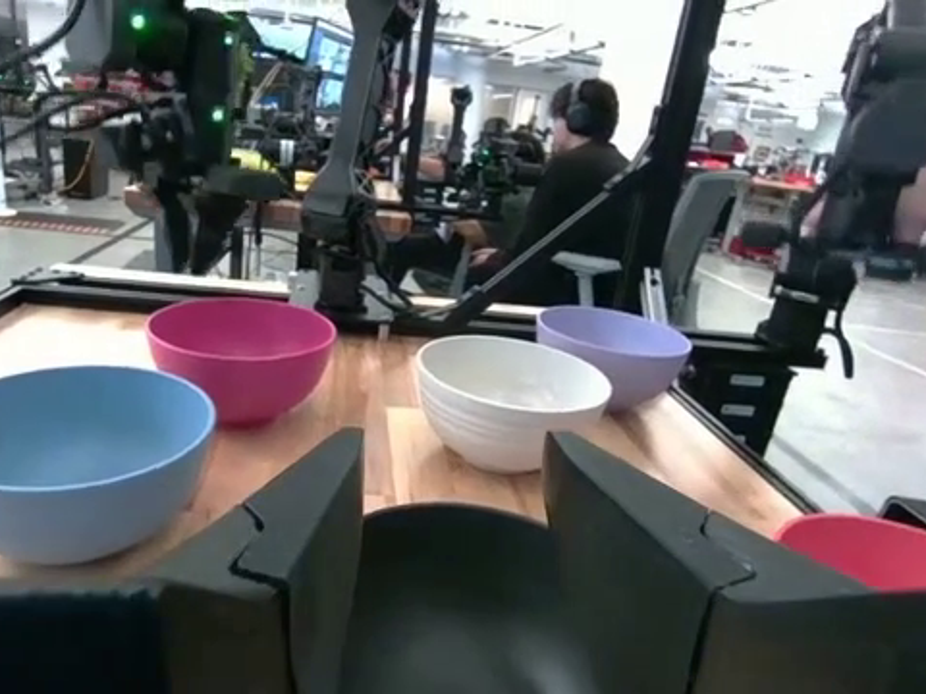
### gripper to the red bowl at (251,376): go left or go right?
left

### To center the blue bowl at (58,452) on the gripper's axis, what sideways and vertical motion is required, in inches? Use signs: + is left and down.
(+9.1, +5.4)

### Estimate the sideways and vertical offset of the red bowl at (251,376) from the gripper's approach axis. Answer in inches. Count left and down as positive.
(+4.9, +4.6)

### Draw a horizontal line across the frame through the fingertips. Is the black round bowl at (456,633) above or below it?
below

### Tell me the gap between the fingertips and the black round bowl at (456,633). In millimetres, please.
220

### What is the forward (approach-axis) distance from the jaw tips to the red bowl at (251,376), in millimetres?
325

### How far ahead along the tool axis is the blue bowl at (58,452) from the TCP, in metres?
0.248

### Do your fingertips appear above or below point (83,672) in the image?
above

